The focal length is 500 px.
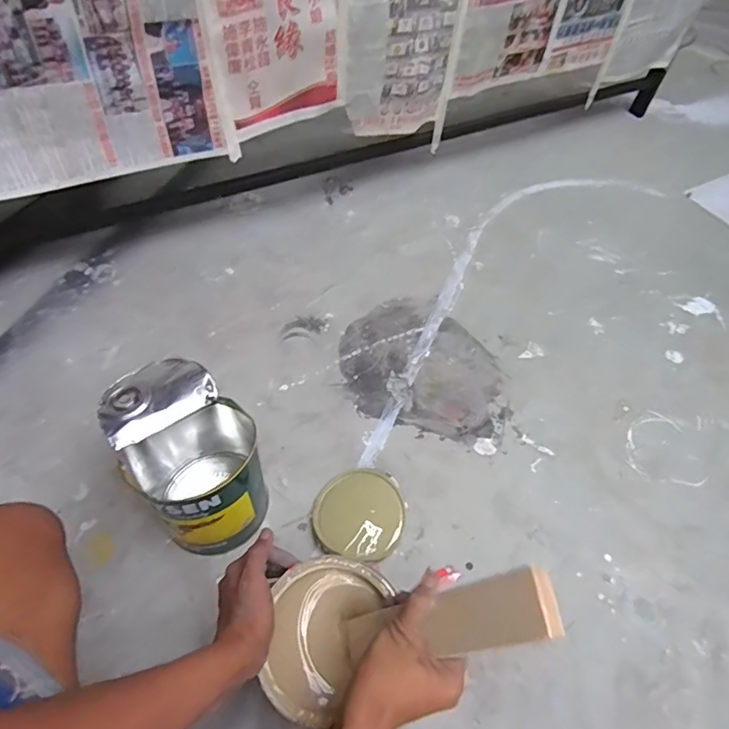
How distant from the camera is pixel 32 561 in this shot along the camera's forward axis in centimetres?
53.1

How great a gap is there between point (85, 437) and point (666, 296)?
125.6cm

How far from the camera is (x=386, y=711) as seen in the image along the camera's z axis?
415mm

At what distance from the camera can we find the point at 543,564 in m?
0.791

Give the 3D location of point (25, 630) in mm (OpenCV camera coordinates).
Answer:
(-341, 268, 505)

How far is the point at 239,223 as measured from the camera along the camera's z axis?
3.927 ft

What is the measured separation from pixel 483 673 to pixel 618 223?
1135 mm

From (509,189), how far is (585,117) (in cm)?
42.1

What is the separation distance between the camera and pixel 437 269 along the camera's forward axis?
46.44 inches

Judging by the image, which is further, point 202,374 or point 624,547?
point 624,547

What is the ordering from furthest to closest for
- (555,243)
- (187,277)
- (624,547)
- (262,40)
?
1. (555,243)
2. (187,277)
3. (262,40)
4. (624,547)

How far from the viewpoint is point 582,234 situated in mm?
1285

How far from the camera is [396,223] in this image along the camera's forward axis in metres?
1.269

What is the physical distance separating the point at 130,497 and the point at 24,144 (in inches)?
24.10

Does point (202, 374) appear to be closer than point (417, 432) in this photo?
Yes

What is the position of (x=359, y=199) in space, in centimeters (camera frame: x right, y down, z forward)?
(-1.4, -43.6, 132.4)

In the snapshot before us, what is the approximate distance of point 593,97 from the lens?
1.484 meters

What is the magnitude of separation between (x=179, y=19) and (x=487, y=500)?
948 mm

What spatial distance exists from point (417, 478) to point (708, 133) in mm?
1608

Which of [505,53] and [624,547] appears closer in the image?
[624,547]

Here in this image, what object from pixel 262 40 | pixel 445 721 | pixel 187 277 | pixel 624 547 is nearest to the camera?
pixel 445 721

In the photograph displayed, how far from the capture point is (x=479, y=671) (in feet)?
2.244

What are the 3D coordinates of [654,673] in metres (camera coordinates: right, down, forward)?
(0.417, 0.444, 0.720)
